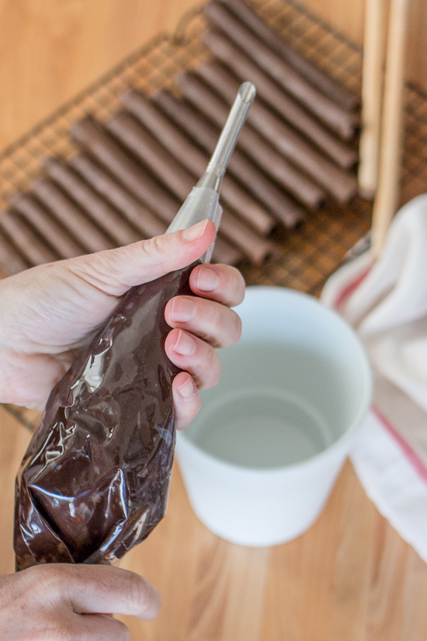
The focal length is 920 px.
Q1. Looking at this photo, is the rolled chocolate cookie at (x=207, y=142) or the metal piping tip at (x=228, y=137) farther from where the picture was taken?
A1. rolled chocolate cookie

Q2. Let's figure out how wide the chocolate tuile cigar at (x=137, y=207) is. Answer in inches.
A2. 0.6

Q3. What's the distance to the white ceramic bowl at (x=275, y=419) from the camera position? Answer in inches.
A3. 21.1

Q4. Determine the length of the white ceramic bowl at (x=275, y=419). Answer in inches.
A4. 5.5

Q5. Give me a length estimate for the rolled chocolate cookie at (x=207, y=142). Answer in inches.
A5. 5.8

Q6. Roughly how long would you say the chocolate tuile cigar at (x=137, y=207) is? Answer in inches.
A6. 5.1

